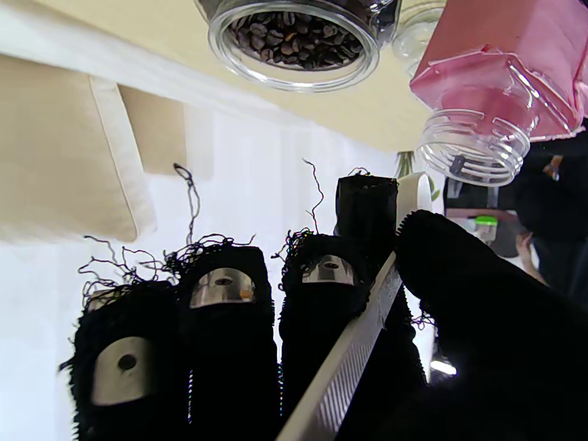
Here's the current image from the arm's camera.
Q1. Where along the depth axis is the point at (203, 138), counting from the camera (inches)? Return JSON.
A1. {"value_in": 21.2}

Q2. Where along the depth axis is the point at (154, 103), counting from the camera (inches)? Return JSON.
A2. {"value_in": 19.1}

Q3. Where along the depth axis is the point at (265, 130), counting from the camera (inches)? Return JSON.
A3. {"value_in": 25.0}

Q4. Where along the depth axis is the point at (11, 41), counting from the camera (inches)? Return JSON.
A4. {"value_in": 14.9}

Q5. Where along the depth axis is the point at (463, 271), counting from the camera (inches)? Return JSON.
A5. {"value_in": 2.9}

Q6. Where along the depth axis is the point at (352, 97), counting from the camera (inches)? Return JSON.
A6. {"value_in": 22.9}

